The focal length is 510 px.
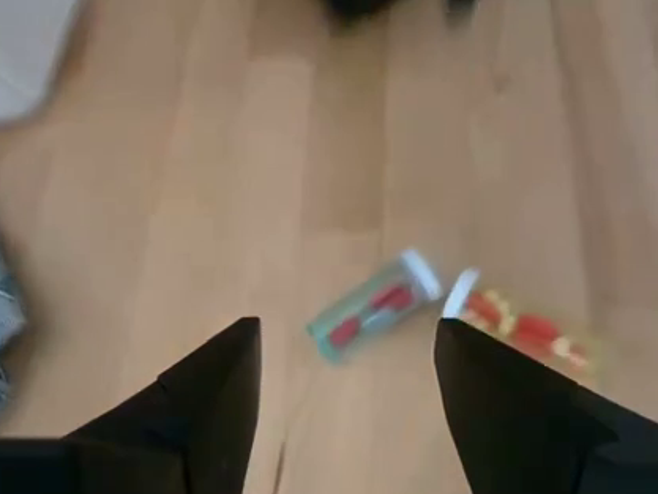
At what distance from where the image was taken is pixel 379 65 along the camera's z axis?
0.306 metres

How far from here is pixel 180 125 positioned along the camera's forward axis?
0.323 meters

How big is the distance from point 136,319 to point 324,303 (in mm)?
106

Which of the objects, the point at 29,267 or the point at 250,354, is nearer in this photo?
the point at 250,354

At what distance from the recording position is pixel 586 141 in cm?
25.9

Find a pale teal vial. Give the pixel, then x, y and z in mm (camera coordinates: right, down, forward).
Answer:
(368, 313), at (18, 32, 247)

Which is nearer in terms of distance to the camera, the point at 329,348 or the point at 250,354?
the point at 250,354

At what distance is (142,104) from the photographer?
33.8 cm

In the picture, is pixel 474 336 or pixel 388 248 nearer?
pixel 474 336

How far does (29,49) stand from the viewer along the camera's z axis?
0.348 m

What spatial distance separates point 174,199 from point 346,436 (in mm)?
168

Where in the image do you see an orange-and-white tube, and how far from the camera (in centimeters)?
(521, 329), 23.0 centimeters

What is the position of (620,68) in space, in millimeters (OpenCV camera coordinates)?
(149, -92, 271)

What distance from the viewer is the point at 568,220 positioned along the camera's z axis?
245mm

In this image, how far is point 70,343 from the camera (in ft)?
0.911

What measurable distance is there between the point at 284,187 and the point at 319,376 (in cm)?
10.7

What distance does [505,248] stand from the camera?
0.246 metres

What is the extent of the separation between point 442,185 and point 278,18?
170 mm

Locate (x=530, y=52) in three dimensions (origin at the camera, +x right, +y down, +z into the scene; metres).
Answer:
(0.110, -0.106, 0.286)
